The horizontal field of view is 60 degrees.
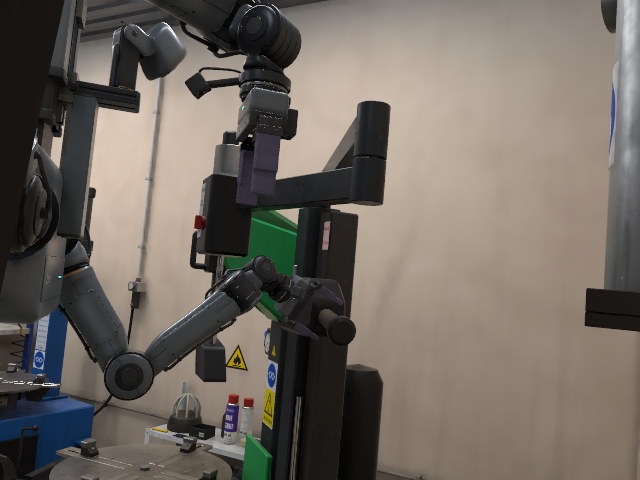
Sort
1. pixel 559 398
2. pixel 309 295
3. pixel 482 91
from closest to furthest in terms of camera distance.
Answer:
pixel 309 295, pixel 559 398, pixel 482 91

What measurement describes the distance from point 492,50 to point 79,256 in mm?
2325

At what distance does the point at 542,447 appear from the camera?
8.088 ft

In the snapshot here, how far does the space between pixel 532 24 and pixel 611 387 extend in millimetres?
1710

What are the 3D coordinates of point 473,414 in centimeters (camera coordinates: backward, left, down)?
(-261.1, -72.1, 82.0)

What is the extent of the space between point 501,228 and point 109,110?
281.7 centimetres

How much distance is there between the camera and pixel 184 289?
11.356ft

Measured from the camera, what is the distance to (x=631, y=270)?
1.584 ft

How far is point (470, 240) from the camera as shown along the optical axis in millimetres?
2703

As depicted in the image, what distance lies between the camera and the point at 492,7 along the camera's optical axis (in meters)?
2.78

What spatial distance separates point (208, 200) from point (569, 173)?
5.900ft

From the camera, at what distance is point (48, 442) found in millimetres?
3142

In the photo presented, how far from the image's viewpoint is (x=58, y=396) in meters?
3.47

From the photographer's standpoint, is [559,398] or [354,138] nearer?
[354,138]

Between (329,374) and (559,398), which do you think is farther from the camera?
(559,398)

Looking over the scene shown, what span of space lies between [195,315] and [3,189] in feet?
3.20

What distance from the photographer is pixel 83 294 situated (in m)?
1.12

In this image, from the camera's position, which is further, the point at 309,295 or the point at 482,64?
the point at 482,64

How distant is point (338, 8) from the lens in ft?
10.42

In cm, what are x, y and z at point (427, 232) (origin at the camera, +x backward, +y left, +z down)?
(-280.3, -54.2, -3.8)

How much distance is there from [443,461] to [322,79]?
6.956 feet

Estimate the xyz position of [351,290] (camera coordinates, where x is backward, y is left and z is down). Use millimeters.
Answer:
(-1781, -101, 162)

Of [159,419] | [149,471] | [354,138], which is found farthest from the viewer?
[159,419]
